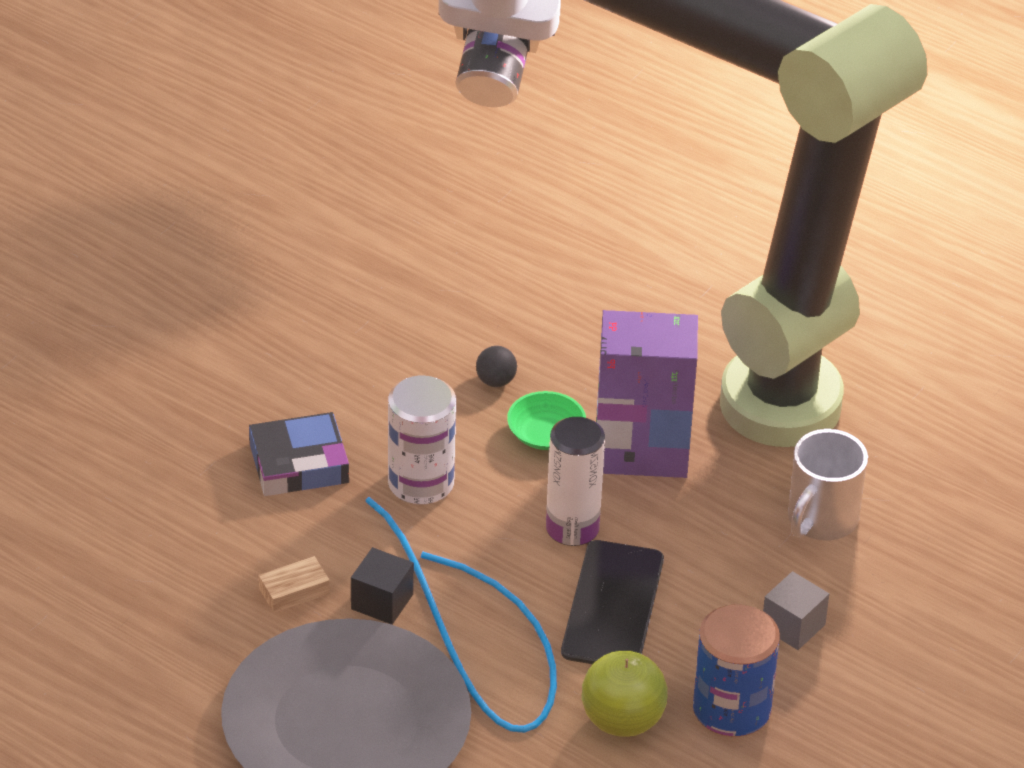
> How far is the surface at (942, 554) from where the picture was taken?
3.57 meters
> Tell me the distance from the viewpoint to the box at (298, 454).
3.61 meters
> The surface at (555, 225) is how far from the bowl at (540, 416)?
0.30 meters
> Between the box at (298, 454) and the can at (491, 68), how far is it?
0.46 meters
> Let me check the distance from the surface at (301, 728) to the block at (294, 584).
0.17 meters
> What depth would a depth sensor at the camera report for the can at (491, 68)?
3.74 meters
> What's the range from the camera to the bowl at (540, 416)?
3.69 meters
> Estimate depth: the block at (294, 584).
3.50 meters
